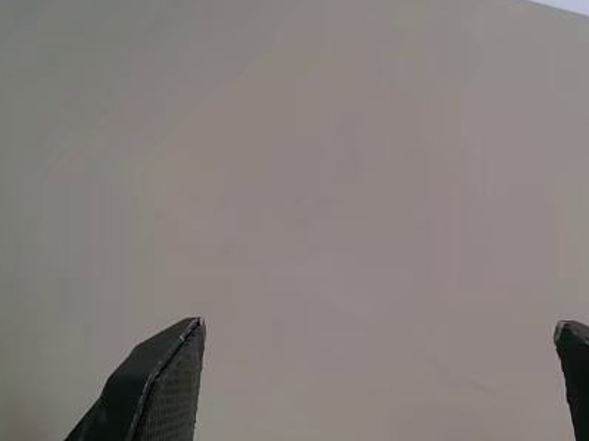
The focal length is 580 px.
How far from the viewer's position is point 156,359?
8.5 cm

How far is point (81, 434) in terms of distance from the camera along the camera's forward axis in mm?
71

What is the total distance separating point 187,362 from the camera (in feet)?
0.30

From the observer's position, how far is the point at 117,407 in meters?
0.07
